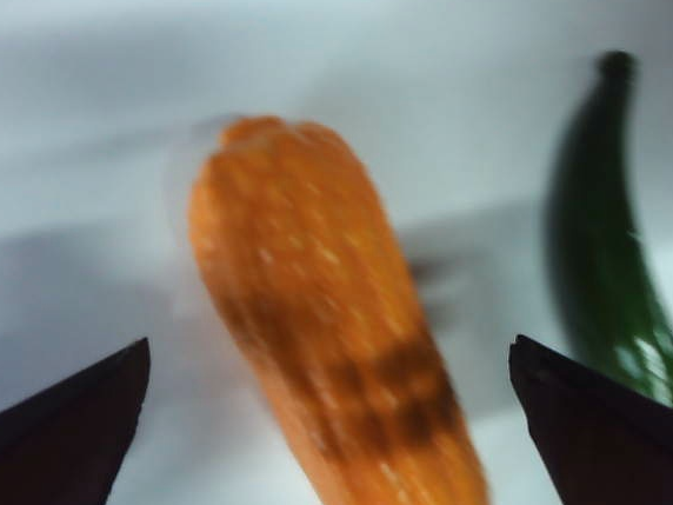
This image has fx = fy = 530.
camera to the corn seen at (324, 353) distance pls
=> 0.124 m.
Looking at this photo, would you say the spot at (294, 220) is nearer to the camera than the spot at (619, 292)?
=> Yep.
I want to know how far the spot at (487, 393) is from the camera.
=> 0.183 m.
distance the spot at (478, 73) and the corn seen at (324, 353)
=> 0.121 m.
Compute the depth of the spot at (124, 146) in camera coordinates.
=> 0.168 m.
What distance separates the spot at (574, 276) from the camera?
=> 0.175 m.
Find the distance between the spot at (478, 73) and the camera.
=> 0.190 m.
